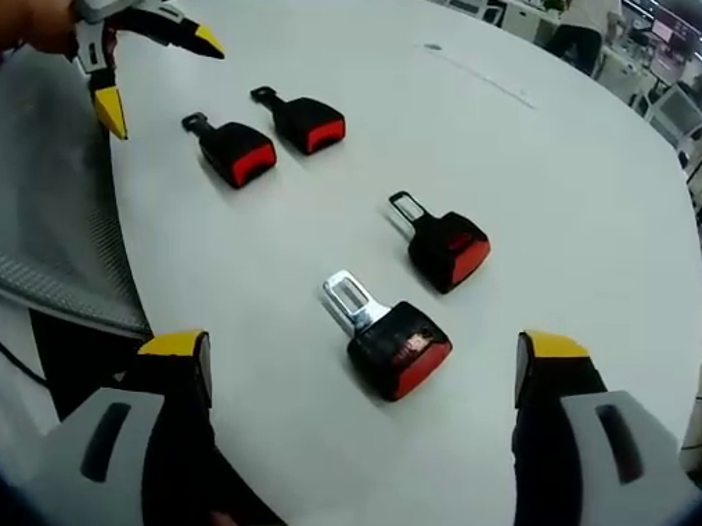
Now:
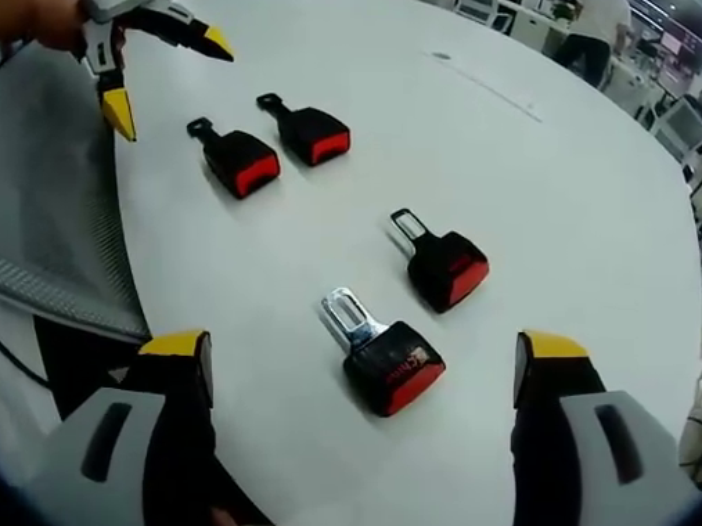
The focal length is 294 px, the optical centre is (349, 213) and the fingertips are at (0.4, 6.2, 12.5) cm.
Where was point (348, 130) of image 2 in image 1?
[342, 118]
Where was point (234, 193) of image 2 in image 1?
[231, 182]
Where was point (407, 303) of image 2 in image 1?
[410, 284]
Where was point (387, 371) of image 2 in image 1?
[393, 352]
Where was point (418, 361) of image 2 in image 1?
[424, 342]
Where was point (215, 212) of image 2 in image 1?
[212, 202]
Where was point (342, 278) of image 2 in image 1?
[342, 262]
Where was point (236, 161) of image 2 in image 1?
[231, 151]
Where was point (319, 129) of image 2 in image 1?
[314, 117]
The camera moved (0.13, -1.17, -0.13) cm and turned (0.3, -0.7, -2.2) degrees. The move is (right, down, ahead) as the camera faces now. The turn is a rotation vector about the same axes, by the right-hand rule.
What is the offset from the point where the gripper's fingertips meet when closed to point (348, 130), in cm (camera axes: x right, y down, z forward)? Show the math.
In image 1: (342, 118)
Lens distortion: too large to triangulate
Depth by eye ~ 29.3 cm
Right of the camera ~ -0.1 cm
Down from the camera ~ -8.5 cm
From the fingertips = (right, down, depth) - fingertips = (-0.1, -8.5, 29.3) - (0.4, 6.2, 12.5) = (-0.5, -14.7, 16.8) cm
Would closing now pinch that exact spot? no
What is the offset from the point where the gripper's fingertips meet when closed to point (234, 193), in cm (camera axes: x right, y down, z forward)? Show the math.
In image 1: (231, 182)
Lens distortion: small
Without the rotation = (231, 182) rotated by (-0.3, 0.7, 2.2) degrees = (236, 179)
Shift in y = 179 - 193 = -14 px
Pixels from centre = 179 - 213 = -34 px
Depth = (focal length * move down - pixels from centre * move ahead) / shift = (294 * (-1.17) - (-34) * (-0.13)) / (-14) = (-343.98 - 4.42) / (-14) = -348.4 / (-14) = 24.9 cm
Right of the camera ~ -10.3 cm
Down from the camera ~ -1.9 cm
From the fingertips = (right, down, depth) - fingertips = (-10.3, -1.9, 24.9) - (0.4, 6.2, 12.5) = (-10.7, -8.1, 12.4) cm
Would closing now pinch that exact spot? no
